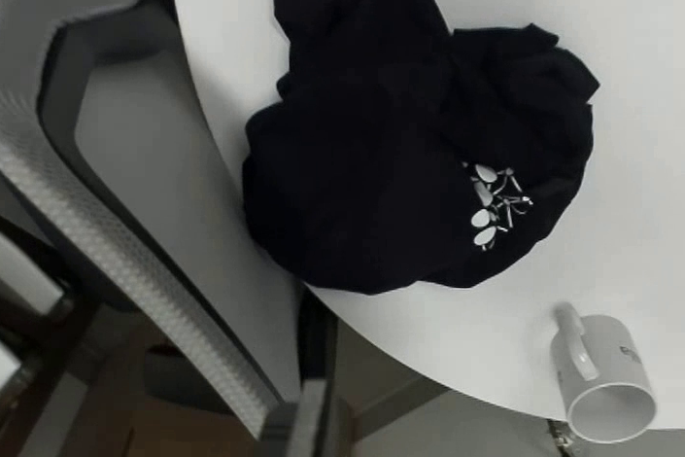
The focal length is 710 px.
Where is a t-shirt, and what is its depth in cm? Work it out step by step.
Location: (374, 159)
Edges: (247, 123), (592, 150)
Span in pixels = √((592 - 247)² + (150 - 123)²) = 346 px
Real span ≈ 25.7 cm
Distance from the camera = focal length · real span / span in pixels = 710 · 25.7 / 346 = 52.7 cm
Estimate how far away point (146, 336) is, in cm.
159.9
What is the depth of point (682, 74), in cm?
56.4
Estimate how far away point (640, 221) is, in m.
0.65
